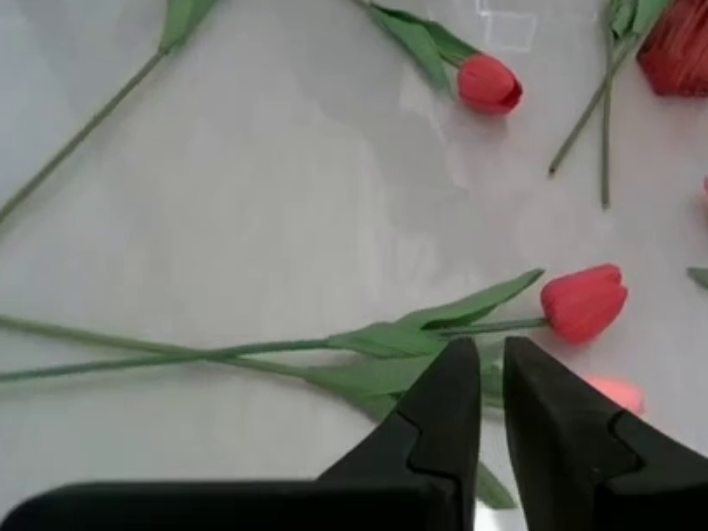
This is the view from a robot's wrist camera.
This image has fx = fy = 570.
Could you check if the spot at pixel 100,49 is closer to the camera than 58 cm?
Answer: yes
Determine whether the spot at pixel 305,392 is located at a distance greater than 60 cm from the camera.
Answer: no
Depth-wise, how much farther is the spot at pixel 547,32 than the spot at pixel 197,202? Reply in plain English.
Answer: My estimate is 11.7 cm.
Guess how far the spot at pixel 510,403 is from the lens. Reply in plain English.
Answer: Depth: 8.6 cm.
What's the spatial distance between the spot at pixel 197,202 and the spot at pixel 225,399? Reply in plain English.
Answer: The distance is about 12.5 cm.
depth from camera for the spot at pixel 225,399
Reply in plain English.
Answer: Roughly 27.3 cm.
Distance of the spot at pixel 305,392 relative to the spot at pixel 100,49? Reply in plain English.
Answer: Somewhere around 30.4 cm.
